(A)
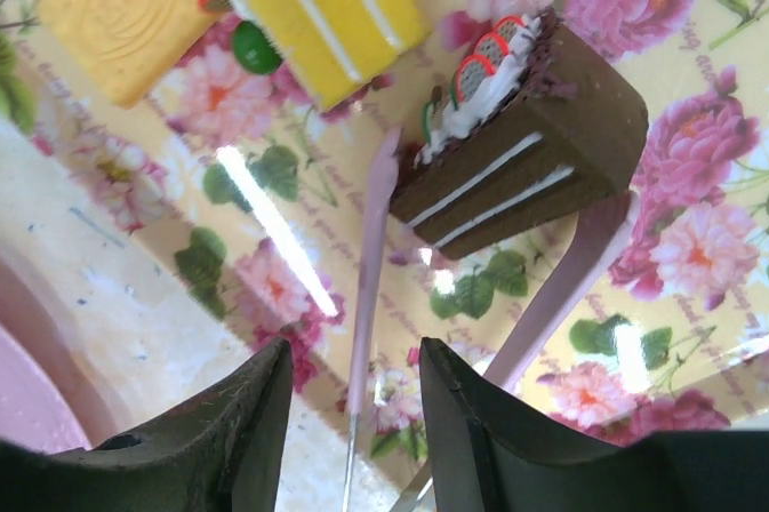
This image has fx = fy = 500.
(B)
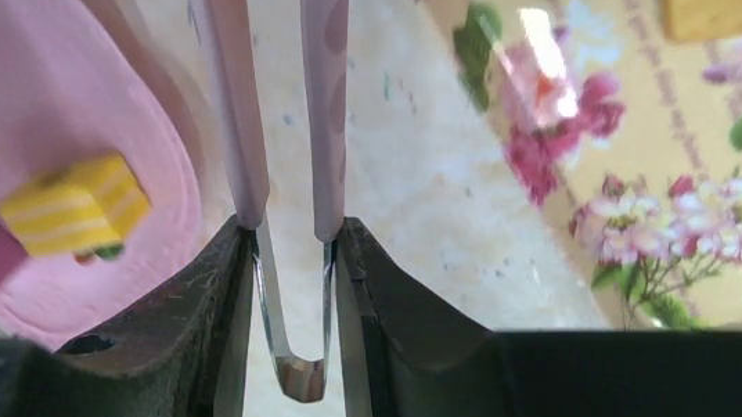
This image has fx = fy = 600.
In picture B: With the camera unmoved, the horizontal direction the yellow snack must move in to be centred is right.
